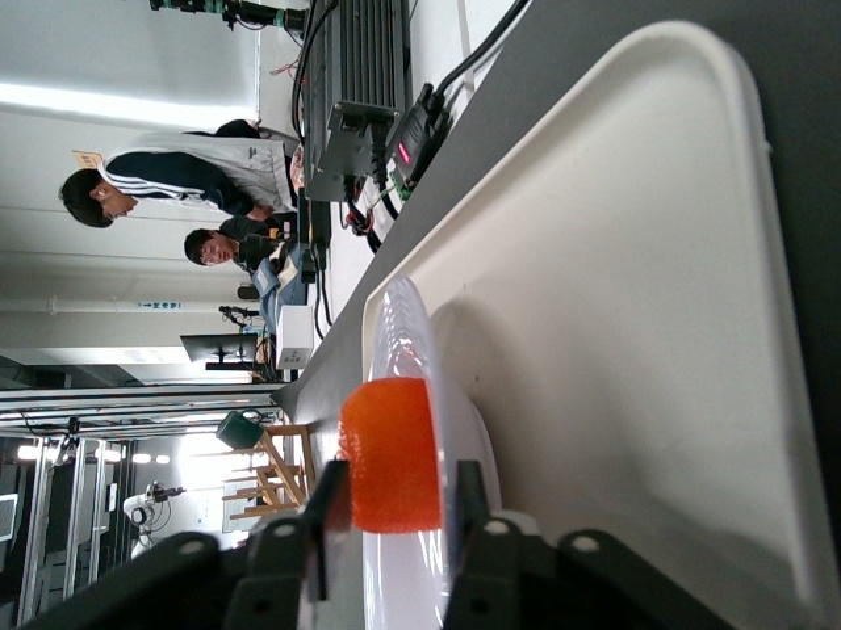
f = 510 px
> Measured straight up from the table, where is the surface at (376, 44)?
approx. 0.025 m
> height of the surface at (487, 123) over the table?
approx. 0.000 m
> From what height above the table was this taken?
approx. 0.103 m
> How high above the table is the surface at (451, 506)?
approx. 0.052 m
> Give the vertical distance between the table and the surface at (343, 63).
approx. 0.050 m
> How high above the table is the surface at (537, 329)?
approx. 0.000 m
